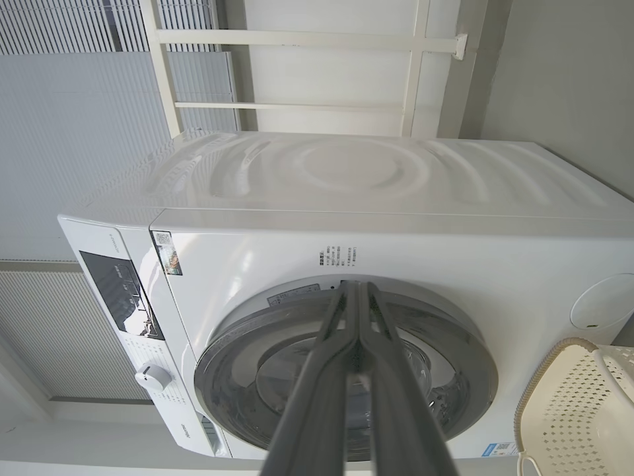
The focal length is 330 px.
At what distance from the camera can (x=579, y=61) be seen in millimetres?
536

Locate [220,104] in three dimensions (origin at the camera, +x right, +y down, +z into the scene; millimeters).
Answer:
(-302, -422, 1047)

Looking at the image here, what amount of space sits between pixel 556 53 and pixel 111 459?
234.8 centimetres

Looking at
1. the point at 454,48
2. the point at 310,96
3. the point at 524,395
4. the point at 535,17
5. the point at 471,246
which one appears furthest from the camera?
the point at 310,96

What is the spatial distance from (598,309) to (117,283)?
65.5 centimetres

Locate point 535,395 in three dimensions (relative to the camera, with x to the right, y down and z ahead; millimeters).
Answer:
(359, 261, 494)

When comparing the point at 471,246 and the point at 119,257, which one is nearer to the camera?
the point at 471,246

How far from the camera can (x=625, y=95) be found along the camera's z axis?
442 millimetres

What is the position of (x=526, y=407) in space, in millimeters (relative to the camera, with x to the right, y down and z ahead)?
(353, 287, 507)

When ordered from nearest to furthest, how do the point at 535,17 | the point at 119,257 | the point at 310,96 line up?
the point at 119,257 → the point at 535,17 → the point at 310,96

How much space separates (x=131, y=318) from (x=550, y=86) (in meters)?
0.881

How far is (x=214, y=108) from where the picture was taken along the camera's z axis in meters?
1.089

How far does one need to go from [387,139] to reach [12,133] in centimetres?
133.4

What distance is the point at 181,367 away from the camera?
53.0 centimetres

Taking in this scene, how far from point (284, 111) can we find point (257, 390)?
34.45 inches

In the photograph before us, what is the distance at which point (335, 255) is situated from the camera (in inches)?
15.31

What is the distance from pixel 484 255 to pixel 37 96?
1.427m

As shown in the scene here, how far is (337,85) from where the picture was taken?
102.5 cm

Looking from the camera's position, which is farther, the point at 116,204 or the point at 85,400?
the point at 85,400

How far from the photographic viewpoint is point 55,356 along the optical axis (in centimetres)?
179.8

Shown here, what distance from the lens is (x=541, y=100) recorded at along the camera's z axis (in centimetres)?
64.7

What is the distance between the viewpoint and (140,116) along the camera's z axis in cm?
111.3
